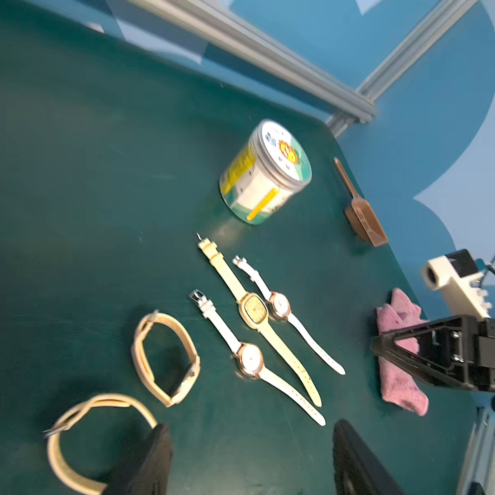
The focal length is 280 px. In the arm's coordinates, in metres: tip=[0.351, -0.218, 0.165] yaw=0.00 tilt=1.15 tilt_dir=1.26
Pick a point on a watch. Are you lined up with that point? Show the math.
Watch: at (277, 301)
Spot straight below the gripper: (135, 446)
Gap right in the image: about 0.133 m
Gap up in the image: about 0.142 m
Image right, in the arm's axes = (cos(yaw), sin(yaw)) = (cos(0.00), sin(0.00)) = (1.000, 0.000)
Image up, in the arm's axes = (-sin(yaw), cos(yaw)) = (0.000, 1.000)
Move = gap right * image right + gap up * image up = 0.133 * (1.000, 0.000) + 0.142 * (0.000, 1.000) = (0.133, 0.142) m
Goal = tip + move = (0.351, -0.218) + (0.133, 0.142) = (0.484, -0.076) m
Length of the move = sqrt(0.133^2 + 0.142^2) = 0.195 m
Lined up (within 0.02 m)? 0.195 >= 0.02, so no
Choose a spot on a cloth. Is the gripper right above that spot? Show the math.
Cloth: at (390, 315)
Spot straight below the gripper: (135, 446)
Gap right in the image: about 0.364 m
Gap up in the image: about 0.181 m
Image right, in the arm's axes = (cos(yaw), sin(yaw)) = (cos(0.00), sin(0.00)) = (1.000, 0.000)
Image up, in the arm's axes = (-sin(yaw), cos(yaw)) = (0.000, 1.000)
Move = gap right * image right + gap up * image up = 0.364 * (1.000, 0.000) + 0.181 * (0.000, 1.000) = (0.364, 0.181) m
Goal = tip + move = (0.351, -0.218) + (0.364, 0.181) = (0.715, -0.037) m
Length of the move = sqrt(0.364^2 + 0.181^2) = 0.407 m
Lined up (within 0.02 m)? 0.407 >= 0.02, so no
